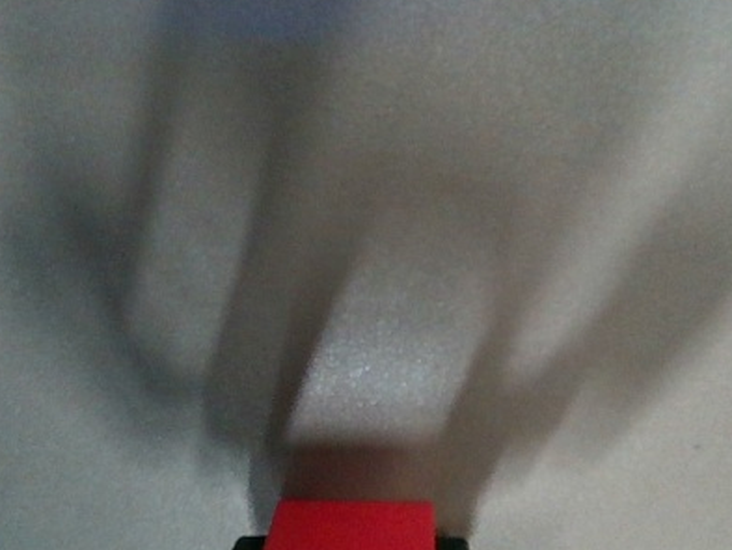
1. Say the depth of the surface at (220,444). (in centimetres)
approximately 15.7 centimeters
2. Taking depth into account, what's the distance between the surface at (494,332) and the surface at (498,545) (centimetres)?
approximately 5.4 centimeters
3. Give me the range from the camera to the surface at (140,239). (in centimetres)
approximately 14.1 centimeters
4. Need depth of the surface at (658,155) from the camera. (in centimetres)
approximately 12.8 centimeters
5. The surface at (498,545) and the surface at (390,176): which is further from the camera?
the surface at (498,545)
